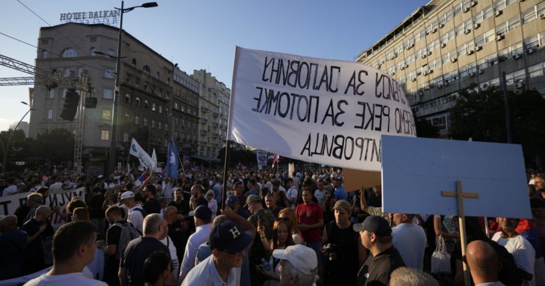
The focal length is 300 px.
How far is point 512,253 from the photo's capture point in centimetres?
319

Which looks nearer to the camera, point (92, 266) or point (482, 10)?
point (92, 266)

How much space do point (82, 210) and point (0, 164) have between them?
47.7 meters

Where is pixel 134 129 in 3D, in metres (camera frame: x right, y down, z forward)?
(-23.40, -2.26, 50.44)

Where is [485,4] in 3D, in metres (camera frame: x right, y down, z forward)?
(23.60, -15.34, 32.91)

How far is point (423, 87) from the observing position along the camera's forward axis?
144 feet

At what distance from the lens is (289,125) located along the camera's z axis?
154 inches

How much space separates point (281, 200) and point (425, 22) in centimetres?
4475

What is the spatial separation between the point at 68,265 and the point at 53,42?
5809 centimetres

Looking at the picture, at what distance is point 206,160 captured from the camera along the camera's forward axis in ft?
192

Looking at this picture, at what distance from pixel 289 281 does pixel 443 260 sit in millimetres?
2722

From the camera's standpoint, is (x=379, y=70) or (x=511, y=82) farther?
(x=511, y=82)

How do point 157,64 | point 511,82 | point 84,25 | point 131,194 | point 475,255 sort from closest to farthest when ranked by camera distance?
point 475,255
point 131,194
point 511,82
point 84,25
point 157,64

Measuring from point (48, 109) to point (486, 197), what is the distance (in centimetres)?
5701

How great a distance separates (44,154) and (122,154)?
31.4ft

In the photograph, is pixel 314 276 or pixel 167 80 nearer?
pixel 314 276

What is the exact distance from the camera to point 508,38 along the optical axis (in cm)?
3078

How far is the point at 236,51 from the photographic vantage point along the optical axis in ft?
13.1

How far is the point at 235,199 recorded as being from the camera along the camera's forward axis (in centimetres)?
587

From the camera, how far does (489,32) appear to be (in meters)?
32.9

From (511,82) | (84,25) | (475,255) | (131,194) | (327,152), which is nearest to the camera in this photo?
(475,255)

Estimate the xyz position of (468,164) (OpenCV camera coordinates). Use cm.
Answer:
(177, 20, 269)

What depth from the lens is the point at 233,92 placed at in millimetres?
3871
